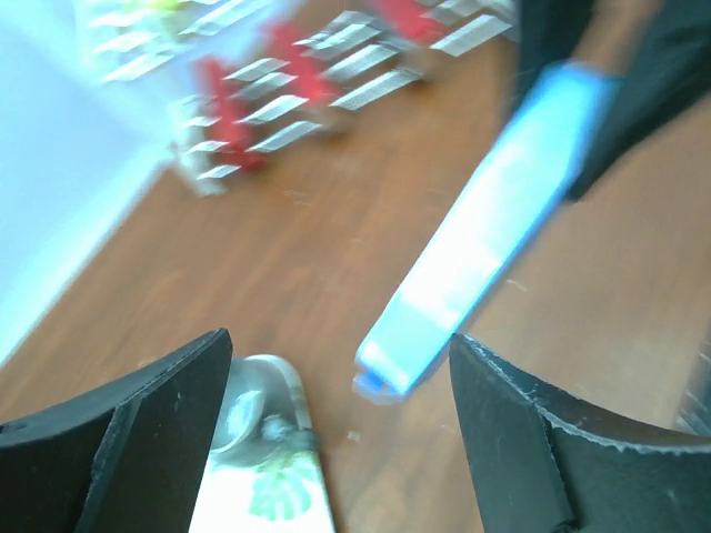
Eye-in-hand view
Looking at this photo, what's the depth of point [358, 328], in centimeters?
45.2 centimeters

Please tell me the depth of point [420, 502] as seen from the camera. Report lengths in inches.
14.5 inches

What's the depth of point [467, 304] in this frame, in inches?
7.5 inches

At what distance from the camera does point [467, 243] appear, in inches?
7.5 inches

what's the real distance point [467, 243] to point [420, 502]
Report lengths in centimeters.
27.7 centimeters

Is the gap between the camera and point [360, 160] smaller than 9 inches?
no

